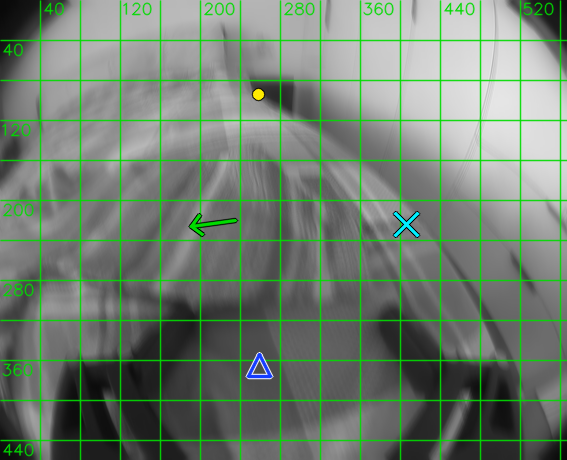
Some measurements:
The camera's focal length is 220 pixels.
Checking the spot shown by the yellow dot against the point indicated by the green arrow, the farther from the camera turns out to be the spot shown by the yellow dot.
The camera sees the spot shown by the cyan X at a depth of 5.2 inches.
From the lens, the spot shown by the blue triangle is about 2.9 inches away.
